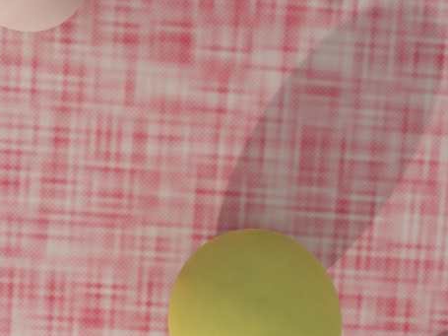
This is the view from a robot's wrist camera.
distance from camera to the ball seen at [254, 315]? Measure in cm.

13.7 cm

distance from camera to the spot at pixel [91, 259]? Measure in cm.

19.7 cm

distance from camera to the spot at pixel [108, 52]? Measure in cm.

19.1 cm

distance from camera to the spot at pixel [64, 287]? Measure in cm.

19.7 cm

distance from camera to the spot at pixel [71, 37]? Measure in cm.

18.9 cm

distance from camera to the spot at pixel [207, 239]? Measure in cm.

19.9 cm

